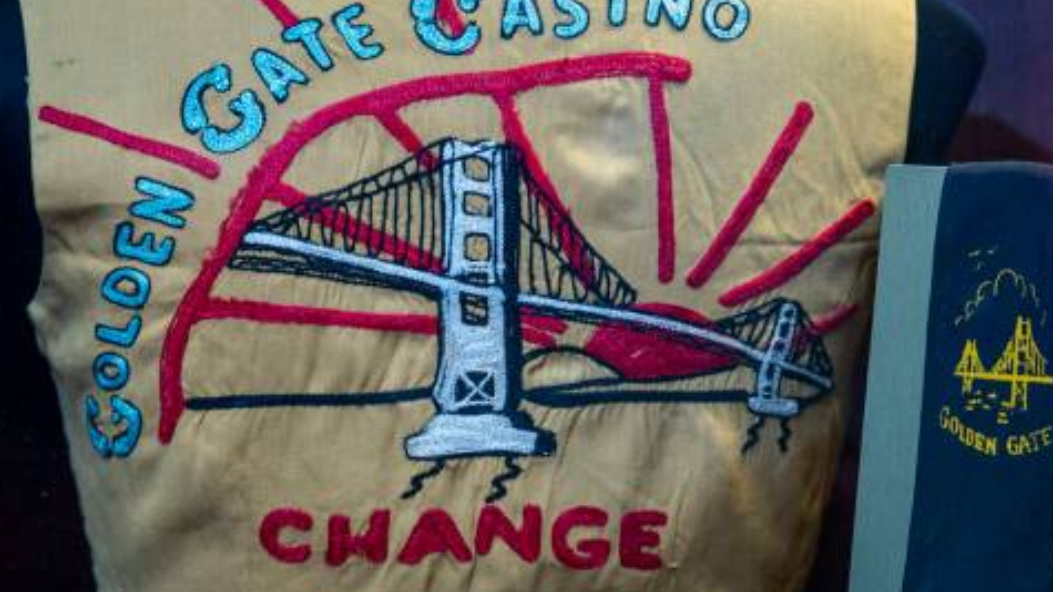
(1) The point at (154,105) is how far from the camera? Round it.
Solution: 1.7m from the camera.
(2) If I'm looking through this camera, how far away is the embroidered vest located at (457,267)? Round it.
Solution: Looks like 1.7m.
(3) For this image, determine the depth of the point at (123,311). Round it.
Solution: 1.7m.
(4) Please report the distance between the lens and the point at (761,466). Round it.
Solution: Looks like 1.7m.
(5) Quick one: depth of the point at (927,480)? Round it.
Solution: Roughly 1.6m.
